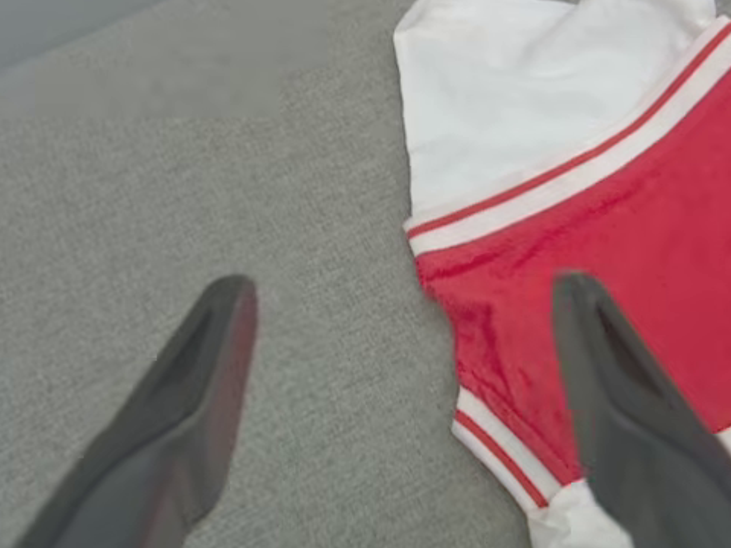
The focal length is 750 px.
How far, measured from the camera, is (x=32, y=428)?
27.7cm

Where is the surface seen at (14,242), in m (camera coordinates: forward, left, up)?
(0.312, 0.147, 0.014)

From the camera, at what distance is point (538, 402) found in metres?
0.250

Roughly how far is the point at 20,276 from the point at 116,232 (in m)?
0.043

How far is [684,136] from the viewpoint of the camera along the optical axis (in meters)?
0.288

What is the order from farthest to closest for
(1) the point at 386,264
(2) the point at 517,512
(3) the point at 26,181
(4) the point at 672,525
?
(3) the point at 26,181 → (1) the point at 386,264 → (2) the point at 517,512 → (4) the point at 672,525

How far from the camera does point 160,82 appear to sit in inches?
13.43

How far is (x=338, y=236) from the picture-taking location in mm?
291

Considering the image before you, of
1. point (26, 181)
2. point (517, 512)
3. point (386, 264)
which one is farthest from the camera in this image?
point (26, 181)

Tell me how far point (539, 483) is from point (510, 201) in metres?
0.103

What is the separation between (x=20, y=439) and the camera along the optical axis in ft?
0.906

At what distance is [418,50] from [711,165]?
127mm

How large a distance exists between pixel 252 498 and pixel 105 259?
0.115m

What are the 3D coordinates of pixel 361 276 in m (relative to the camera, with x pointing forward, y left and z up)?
(0.283, 0.001, 0.000)

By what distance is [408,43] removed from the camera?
31.6 cm

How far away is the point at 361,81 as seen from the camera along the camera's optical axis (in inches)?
12.67

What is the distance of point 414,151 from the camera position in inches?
11.64

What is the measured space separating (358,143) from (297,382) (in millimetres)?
103

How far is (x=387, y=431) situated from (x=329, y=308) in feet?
0.167

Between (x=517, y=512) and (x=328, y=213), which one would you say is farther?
(x=328, y=213)

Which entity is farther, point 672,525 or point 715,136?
point 715,136

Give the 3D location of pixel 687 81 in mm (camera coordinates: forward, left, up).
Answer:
(288, -127, 77)
